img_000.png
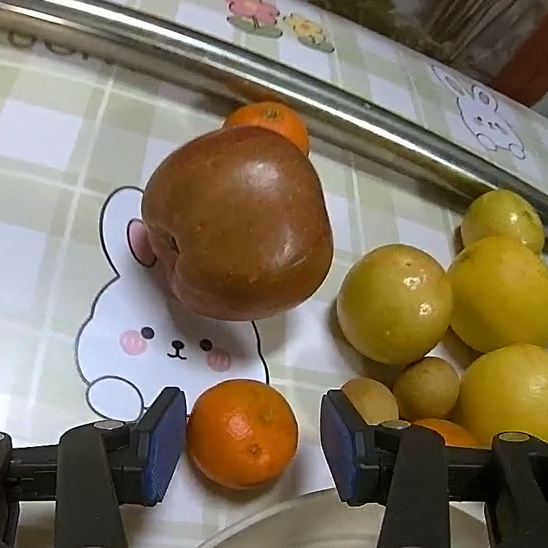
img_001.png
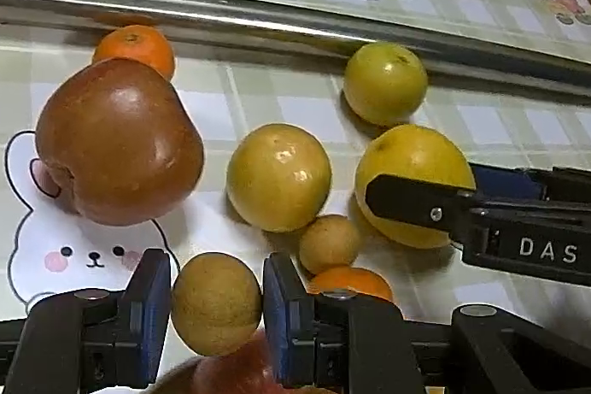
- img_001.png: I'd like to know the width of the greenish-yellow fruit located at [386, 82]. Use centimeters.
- Around 4.8 centimetres, I'd say.
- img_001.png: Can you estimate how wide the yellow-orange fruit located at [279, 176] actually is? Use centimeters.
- Probably around 4.6 centimetres.
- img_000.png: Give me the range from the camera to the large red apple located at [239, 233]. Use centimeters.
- Depth: 16.5 centimetres.
